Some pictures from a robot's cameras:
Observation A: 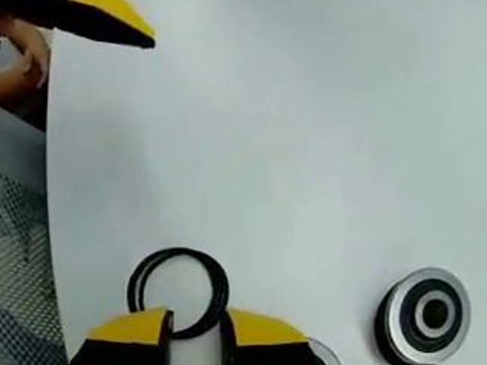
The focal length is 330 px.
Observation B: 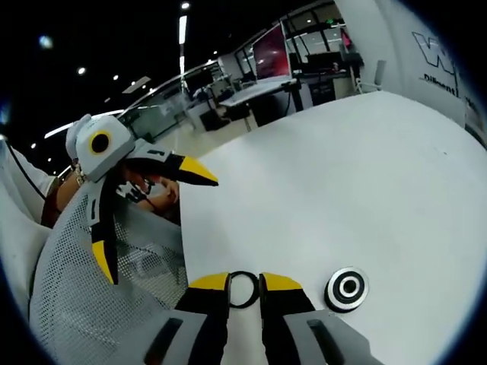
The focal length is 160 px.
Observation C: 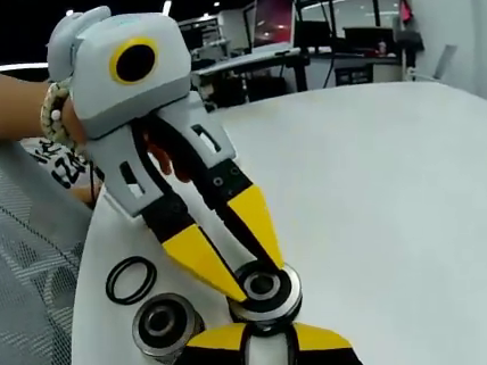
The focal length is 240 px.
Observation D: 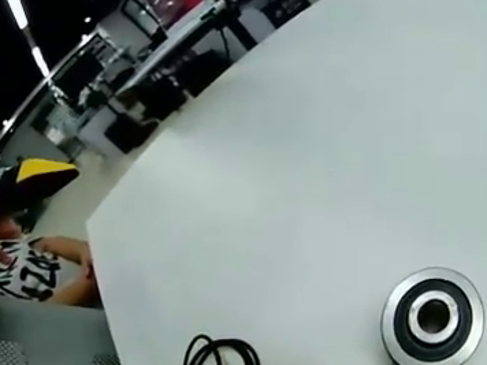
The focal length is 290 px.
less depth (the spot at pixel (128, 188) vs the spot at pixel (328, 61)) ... spot at pixel (328, 61)
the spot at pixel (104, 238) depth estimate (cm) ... 33.7
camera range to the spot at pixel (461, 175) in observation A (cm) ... 16.2
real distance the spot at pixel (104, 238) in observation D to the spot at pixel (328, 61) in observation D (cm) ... 35.2
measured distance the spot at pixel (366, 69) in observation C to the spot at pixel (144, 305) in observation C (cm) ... 233.2
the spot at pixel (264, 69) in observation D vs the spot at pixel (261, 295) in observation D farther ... spot at pixel (264, 69) in observation D
